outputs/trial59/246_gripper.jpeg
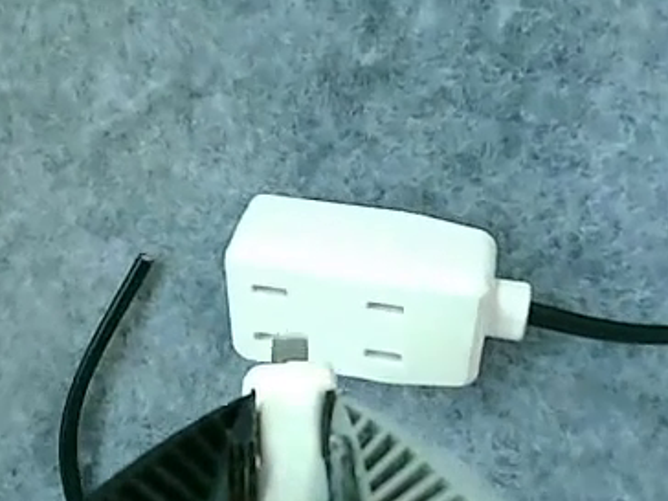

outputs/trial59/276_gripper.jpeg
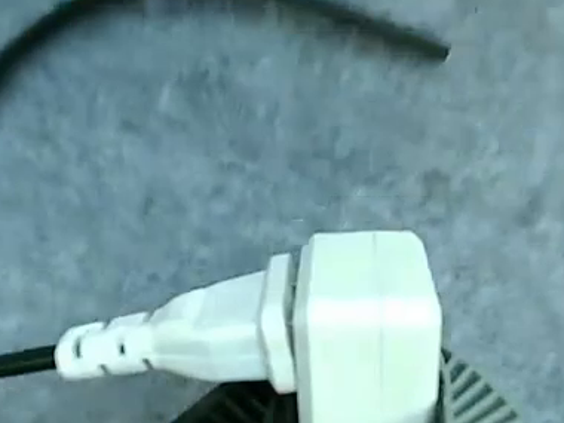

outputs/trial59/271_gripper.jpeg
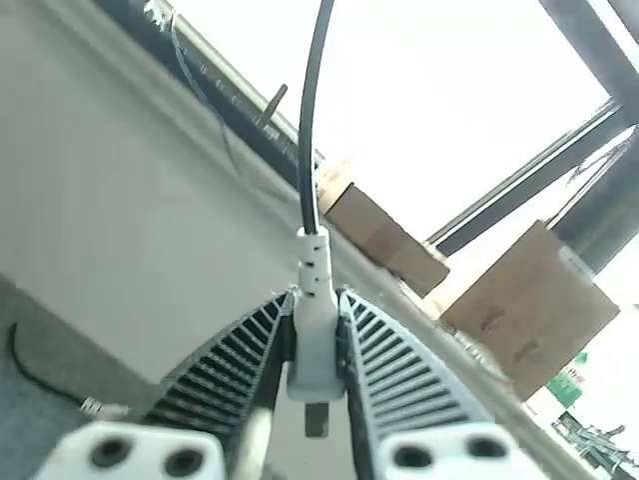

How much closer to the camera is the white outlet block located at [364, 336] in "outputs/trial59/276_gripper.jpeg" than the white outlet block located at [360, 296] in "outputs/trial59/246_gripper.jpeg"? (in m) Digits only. 0.046
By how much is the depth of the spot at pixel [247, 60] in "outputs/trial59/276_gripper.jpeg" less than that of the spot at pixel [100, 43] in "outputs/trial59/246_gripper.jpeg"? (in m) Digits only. 0.050
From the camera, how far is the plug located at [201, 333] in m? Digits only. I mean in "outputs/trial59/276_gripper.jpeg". 0.102
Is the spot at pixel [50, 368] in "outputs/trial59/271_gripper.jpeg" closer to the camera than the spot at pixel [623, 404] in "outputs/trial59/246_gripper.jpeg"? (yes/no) no
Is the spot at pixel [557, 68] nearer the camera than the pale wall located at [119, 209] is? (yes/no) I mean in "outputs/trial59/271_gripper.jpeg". no
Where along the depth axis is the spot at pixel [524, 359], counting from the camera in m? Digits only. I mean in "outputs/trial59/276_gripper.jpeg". 0.138
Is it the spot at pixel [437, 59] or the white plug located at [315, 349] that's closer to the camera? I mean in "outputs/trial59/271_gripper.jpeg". white plug located at [315, 349]
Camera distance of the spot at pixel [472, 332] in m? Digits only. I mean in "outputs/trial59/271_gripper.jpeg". 0.715
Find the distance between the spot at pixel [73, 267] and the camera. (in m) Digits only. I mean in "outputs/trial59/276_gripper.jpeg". 0.139
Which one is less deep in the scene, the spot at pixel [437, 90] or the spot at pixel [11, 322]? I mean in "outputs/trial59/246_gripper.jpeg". spot at pixel [437, 90]
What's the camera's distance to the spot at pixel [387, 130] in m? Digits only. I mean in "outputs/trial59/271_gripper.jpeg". 1.056
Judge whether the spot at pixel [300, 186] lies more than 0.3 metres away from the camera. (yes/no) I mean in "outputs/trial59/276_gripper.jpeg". no
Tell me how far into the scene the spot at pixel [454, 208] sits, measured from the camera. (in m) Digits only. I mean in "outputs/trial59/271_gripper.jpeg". 1.166
